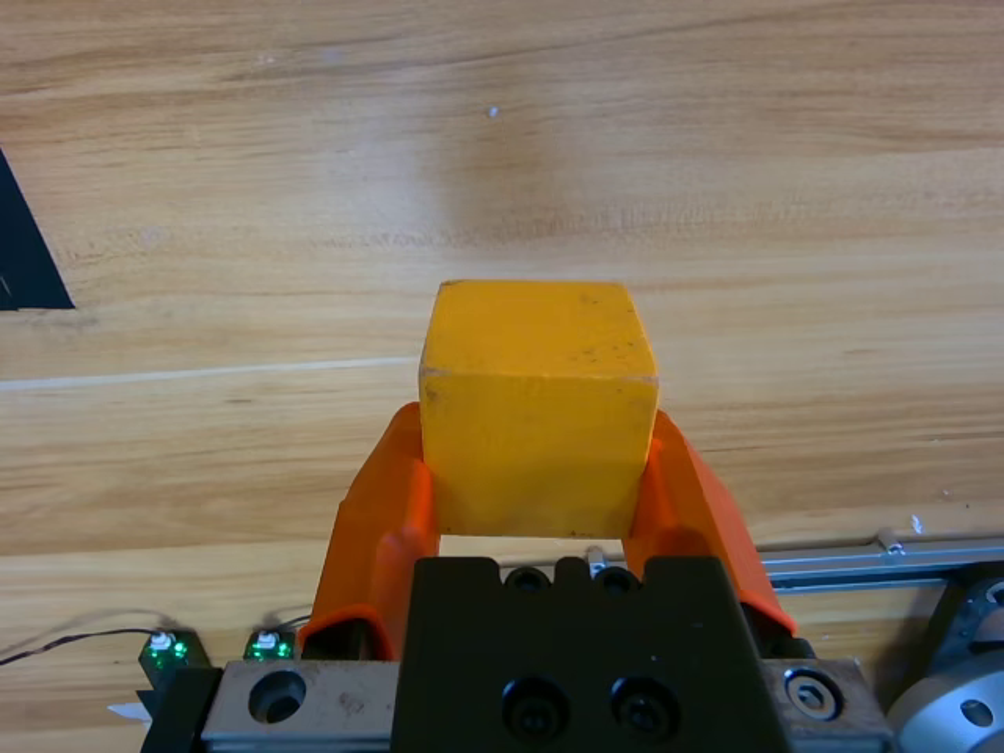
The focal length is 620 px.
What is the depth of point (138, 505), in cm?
26.5
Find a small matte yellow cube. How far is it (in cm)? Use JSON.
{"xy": [538, 380], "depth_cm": 10.8}
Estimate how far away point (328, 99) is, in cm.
18.0
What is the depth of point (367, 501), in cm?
10.9
